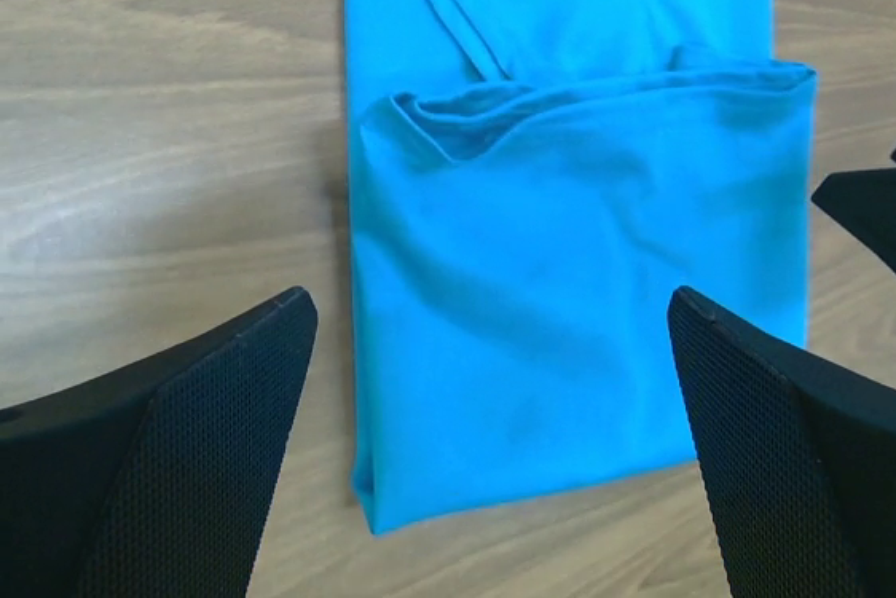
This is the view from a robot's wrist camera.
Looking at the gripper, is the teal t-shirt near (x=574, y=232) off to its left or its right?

right

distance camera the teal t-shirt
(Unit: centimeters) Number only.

26.7

